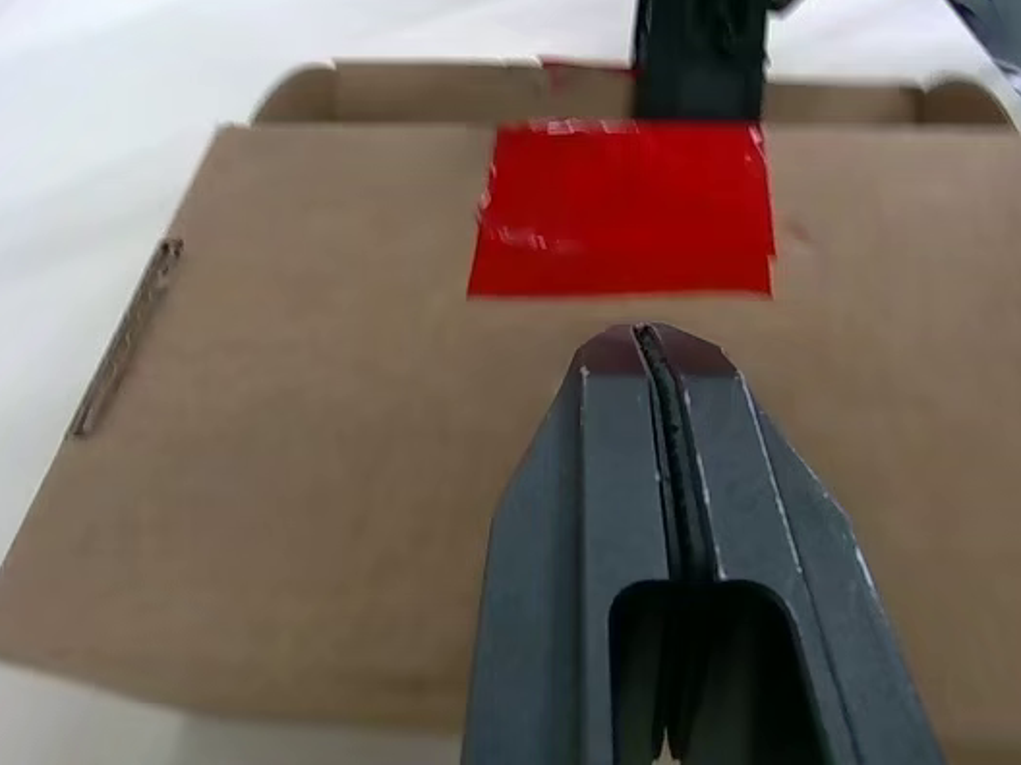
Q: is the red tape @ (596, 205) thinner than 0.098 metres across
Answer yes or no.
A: Yes
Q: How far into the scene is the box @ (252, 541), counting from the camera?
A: 0.095 metres
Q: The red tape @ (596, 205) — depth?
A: 0.125 metres
